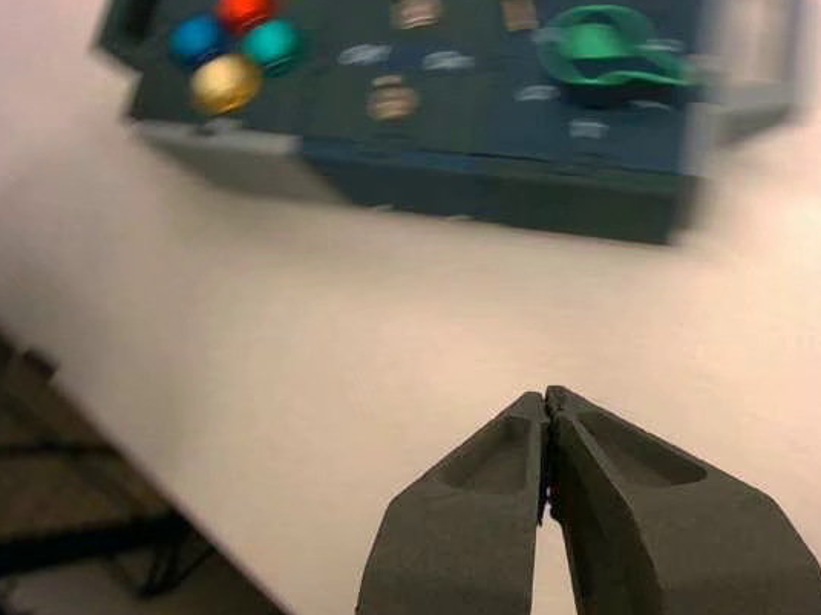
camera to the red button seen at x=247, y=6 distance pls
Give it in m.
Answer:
About 0.352 m from the camera.
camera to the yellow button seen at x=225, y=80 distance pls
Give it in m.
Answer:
About 0.344 m from the camera.
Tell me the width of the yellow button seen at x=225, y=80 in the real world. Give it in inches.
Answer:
About 1.4 in.
